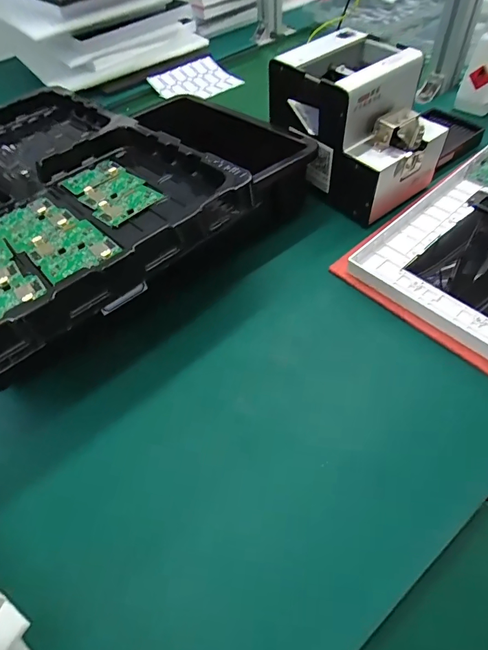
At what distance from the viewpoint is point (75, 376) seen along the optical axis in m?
0.374

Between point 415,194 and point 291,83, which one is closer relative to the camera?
point 291,83

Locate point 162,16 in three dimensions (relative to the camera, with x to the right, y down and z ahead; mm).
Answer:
(-149, -565, 730)

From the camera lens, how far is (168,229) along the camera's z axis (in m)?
0.332

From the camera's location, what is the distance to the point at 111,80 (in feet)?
2.471

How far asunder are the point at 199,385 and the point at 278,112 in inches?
13.44

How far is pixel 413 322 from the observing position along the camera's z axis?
403 millimetres

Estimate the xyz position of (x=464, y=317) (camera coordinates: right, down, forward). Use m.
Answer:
(0.218, -0.007, 0.395)

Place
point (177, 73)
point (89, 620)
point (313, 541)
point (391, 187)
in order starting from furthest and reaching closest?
point (177, 73) → point (391, 187) → point (313, 541) → point (89, 620)

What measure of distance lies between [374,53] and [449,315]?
363mm

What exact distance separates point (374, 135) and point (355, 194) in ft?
0.220

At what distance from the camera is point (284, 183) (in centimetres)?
44.1

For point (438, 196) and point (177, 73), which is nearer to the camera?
point (438, 196)

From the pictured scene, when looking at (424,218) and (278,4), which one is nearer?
(424,218)

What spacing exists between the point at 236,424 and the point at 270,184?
0.252 metres

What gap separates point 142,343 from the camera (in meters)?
0.394

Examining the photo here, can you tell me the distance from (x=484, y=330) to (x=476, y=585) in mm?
218

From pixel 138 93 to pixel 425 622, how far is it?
862mm

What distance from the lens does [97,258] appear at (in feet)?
1.160

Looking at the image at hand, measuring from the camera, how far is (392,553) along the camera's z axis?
306 mm

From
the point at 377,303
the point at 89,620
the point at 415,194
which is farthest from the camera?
the point at 415,194

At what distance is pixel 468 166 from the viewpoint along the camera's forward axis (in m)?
0.525

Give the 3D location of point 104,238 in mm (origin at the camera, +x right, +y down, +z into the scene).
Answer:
(-131, -81, 373)
